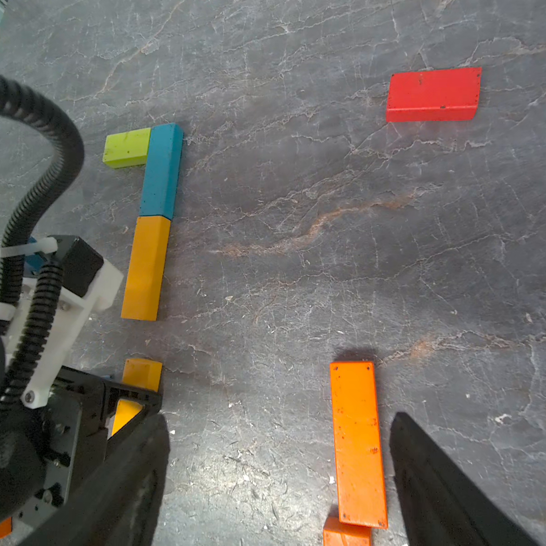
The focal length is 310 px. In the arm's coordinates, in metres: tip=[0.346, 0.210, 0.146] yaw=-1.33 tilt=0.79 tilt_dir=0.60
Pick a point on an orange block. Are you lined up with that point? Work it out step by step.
Orange block: pixel (352, 376)
Going straight down, the gripper lands at: (340, 394)
Gap right in the picture ≈ 0.009 m
Gap up in the picture ≈ 0.010 m
Picture right, in the arm's axes = (cos(yaw), sin(yaw)) = (cos(-1.33), sin(-1.33)) = (0.238, -0.971)
Picture up, in the arm's axes = (-sin(yaw), cos(yaw)) = (0.971, 0.238)
Move = gap right × picture right + gap up × picture up = 0.009 × (0.238, -0.971) + 0.010 × (0.971, 0.238) = (0.012, -0.006) m
Goal = tip + move = (0.346, 0.210) + (0.012, -0.006) = (0.358, 0.204) m
Length of the move = √(0.012² + (-0.006)²) = 0.013 m
Lined up (within 0.02 m)? 0.013 < 0.02, so yes
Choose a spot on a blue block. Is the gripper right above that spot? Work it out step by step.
Blue block: pixel (167, 135)
Going straight down, the gripper lands at: (340, 394)
Gap right in the picture ≈ -0.160 m
Gap up in the picture ≈ 0.216 m
Picture right, in the arm's axes = (cos(yaw), sin(yaw)) = (cos(-1.33), sin(-1.33)) = (0.238, -0.971)
Picture up, in the arm's axes = (-sin(yaw), cos(yaw)) = (0.971, 0.238)
Move = gap right × picture right + gap up × picture up = -0.160 × (0.238, -0.971) + 0.216 × (0.971, 0.238) = (0.172, 0.207) m
Goal = tip + move = (0.346, 0.210) + (0.172, 0.207) = (0.518, 0.417) m
Length of the move = √(0.172² + 0.207²) = 0.269 m
Lined up (within 0.02 m)? 0.269 ≥ 0.02, so no
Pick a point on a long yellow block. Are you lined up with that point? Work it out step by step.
Long yellow block: pixel (152, 226)
Going straight down, the gripper lands at: (340, 394)
Gap right in the picture ≈ -0.170 m
Gap up in the picture ≈ 0.130 m
Picture right, in the arm's axes = (cos(yaw), sin(yaw)) = (cos(-1.33), sin(-1.33)) = (0.238, -0.971)
Picture up, in the arm's axes = (-sin(yaw), cos(yaw)) = (0.971, 0.238)
Move = gap right × picture right + gap up × picture up = -0.170 × (0.238, -0.971) + 0.130 × (0.971, 0.238) = (0.086, 0.196) m
Goal = tip + move = (0.346, 0.210) + (0.086, 0.196) = (0.432, 0.406) m
Length of the move = √(0.086² + 0.196²) = 0.214 m
Lined up (within 0.02 m)? 0.214 ≥ 0.02, so no
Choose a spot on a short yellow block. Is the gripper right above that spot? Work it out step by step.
Short yellow block: pixel (143, 372)
Going straight down, the gripper lands at: (340, 394)
Gap right in the picture ≈ -0.168 m
Gap up in the picture ≈ 0.007 m
Picture right, in the arm's axes = (cos(yaw), sin(yaw)) = (cos(-1.33), sin(-1.33)) = (0.238, -0.971)
Picture up, in the arm's axes = (-sin(yaw), cos(yaw)) = (0.971, 0.238)
Move = gap right × picture right + gap up × picture up = -0.168 × (0.238, -0.971) + 0.007 × (0.971, 0.238) = (-0.033, 0.165) m
Goal = tip + move = (0.346, 0.210) + (-0.033, 0.165) = (0.313, 0.375) m
Length of the move = √((-0.033)² + 0.165²) = 0.168 m
Lined up (within 0.02 m)? 0.168 ≥ 0.02, so no
